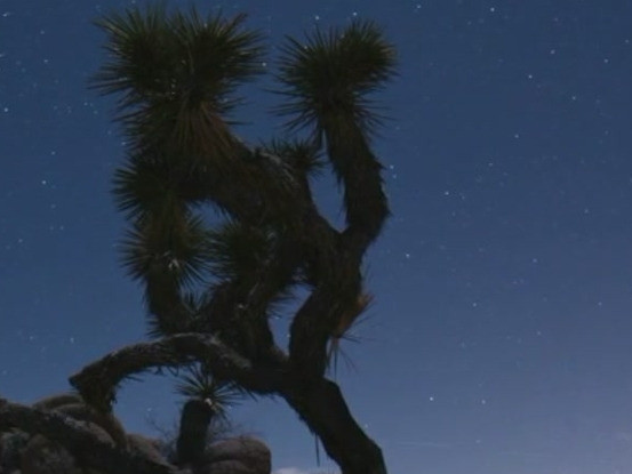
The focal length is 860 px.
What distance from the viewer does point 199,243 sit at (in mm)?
12091

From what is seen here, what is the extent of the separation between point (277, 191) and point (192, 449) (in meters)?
4.56

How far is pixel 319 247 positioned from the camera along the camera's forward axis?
999 centimetres

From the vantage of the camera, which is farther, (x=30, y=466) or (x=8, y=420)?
(x=30, y=466)

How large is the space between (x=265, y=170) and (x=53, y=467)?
6.05 meters

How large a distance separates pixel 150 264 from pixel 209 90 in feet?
10.9

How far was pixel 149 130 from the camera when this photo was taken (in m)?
9.52

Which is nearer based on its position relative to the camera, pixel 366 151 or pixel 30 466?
pixel 366 151

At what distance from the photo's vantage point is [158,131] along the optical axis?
9.47 m

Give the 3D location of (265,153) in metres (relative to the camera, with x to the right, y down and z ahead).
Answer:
(-0.58, -0.97, 9.94)

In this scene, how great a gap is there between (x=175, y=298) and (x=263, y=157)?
297 cm

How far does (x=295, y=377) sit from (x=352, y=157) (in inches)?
108

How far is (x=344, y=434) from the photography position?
1035cm

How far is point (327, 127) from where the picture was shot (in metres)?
10.0

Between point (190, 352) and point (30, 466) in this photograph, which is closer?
point (190, 352)

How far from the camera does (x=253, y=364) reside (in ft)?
35.0

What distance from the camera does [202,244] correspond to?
12.1 m

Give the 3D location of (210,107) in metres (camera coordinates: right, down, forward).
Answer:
(-1.16, -1.43, 9.38)

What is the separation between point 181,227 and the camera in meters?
11.5

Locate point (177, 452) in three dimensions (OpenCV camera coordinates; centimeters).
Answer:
(-201, 313, 1250)

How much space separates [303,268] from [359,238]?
3.96ft
